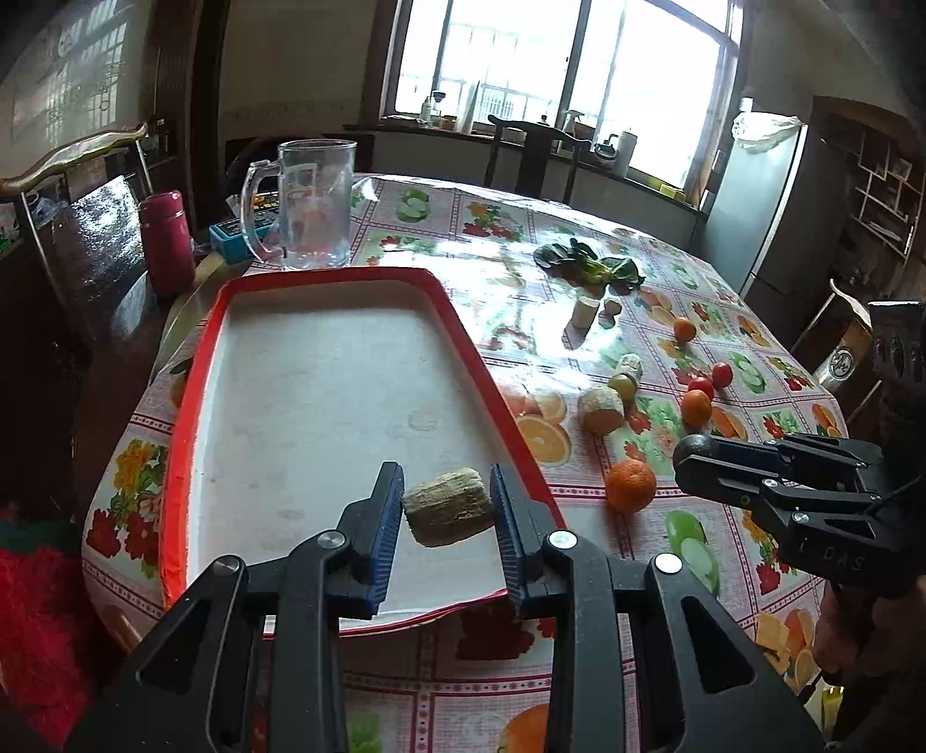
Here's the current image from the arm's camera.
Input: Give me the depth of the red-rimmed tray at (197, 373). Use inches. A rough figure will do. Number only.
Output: 8
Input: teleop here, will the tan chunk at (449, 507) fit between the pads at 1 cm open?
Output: no
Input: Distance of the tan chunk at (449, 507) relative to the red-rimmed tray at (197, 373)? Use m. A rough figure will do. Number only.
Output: 0.21
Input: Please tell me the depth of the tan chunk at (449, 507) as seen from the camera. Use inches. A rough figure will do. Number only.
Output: 4
